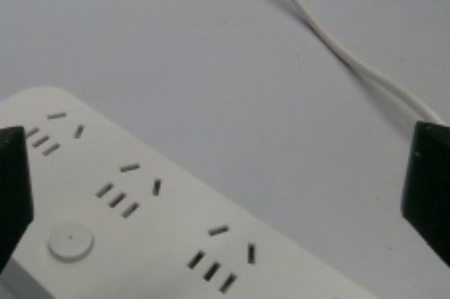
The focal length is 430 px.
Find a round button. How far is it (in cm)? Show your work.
Pixel: (72, 236)
Endpoints: (48, 242), (92, 242)
Size in the image = 92 - 48 = 44 px
Physical size ~ 1.4 cm
Depth = focal length * physical size / size in the image = 430 * 1.4 / 44 = 13.7 cm
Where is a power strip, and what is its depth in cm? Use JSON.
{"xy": [149, 272], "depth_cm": 13.9}
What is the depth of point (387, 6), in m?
0.36
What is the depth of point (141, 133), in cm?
22.5
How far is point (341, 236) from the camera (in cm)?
19.3
